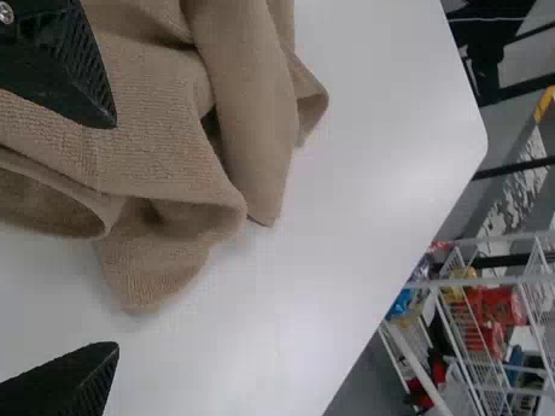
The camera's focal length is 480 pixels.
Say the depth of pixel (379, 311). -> 19.8 in
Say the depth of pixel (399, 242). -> 21.9 in
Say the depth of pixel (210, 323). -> 13.8 in
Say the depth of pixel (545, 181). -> 155.6 in
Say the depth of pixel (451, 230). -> 99.1 in
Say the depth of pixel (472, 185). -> 111.2 in
